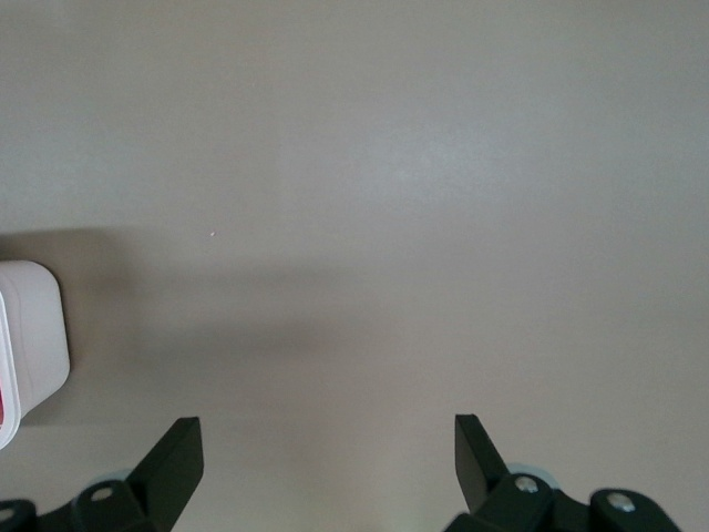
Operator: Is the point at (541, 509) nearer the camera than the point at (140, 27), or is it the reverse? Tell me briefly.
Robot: The point at (541, 509), I think.
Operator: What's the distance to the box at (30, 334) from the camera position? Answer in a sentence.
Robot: It's roughly 51.9cm from the lens.
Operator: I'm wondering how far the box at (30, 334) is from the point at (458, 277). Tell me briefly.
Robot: About 55.1cm, straight-line.
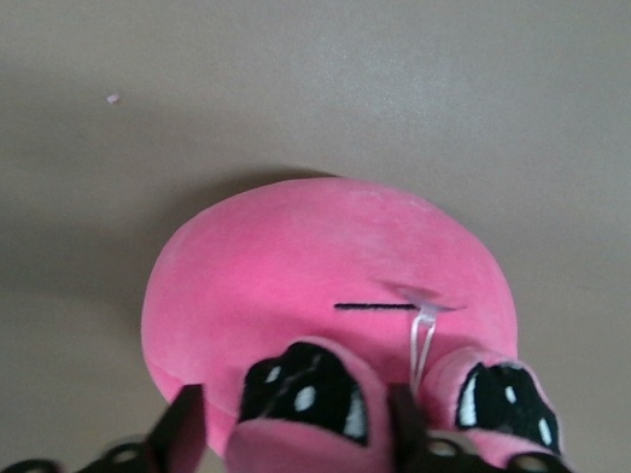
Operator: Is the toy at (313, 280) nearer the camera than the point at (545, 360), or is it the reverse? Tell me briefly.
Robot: The toy at (313, 280), I think.
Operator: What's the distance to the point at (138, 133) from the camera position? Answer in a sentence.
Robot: It's roughly 25.3cm from the lens.
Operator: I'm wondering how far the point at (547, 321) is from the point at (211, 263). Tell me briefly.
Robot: About 26.3cm, straight-line.
